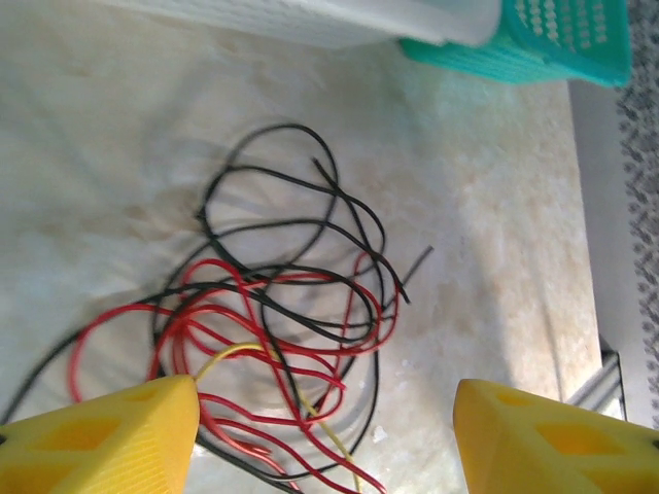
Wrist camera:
distance from camera to point (510, 341)?
=> about 42.6 cm
Is point (180, 324) out past 50 cm from the camera?
=> no
Which would the camera see as farther away: point (418, 293) or point (484, 391)?
=> point (418, 293)
